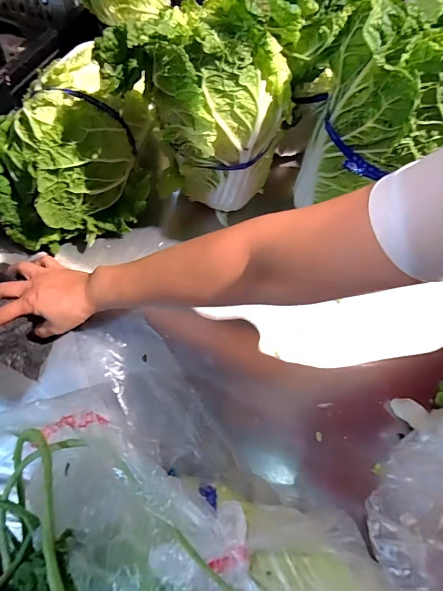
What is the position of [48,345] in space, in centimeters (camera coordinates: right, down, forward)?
(-22.3, 5.6, 46.4)

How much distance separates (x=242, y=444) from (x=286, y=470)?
0.053 meters

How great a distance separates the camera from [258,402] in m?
0.477

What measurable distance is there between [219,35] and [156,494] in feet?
1.300

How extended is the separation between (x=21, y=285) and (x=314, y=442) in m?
0.393

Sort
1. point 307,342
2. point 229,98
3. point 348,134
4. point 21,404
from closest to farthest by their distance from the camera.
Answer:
point 229,98, point 348,134, point 21,404, point 307,342

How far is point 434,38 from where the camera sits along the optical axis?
29.6 cm

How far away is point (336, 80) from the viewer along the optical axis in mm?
372

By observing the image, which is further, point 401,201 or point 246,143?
point 246,143

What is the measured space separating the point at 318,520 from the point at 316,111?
439mm

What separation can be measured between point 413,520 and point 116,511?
24.1cm

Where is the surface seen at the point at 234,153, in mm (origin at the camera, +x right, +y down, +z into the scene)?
(14, -167, 386)

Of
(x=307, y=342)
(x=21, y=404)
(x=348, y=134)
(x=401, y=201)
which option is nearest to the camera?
(x=401, y=201)

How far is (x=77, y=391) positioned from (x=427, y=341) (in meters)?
0.449

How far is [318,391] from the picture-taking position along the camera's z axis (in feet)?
1.606

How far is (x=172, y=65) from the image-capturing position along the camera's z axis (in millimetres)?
282

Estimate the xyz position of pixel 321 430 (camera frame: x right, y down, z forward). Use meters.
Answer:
(0.114, 0.148, 0.474)

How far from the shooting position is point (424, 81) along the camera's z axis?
0.963ft

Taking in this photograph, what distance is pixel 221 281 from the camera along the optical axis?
12.38 inches

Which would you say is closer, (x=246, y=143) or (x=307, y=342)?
(x=246, y=143)

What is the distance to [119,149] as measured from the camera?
431 millimetres

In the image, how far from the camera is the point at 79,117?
377mm

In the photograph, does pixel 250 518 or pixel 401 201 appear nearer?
pixel 401 201
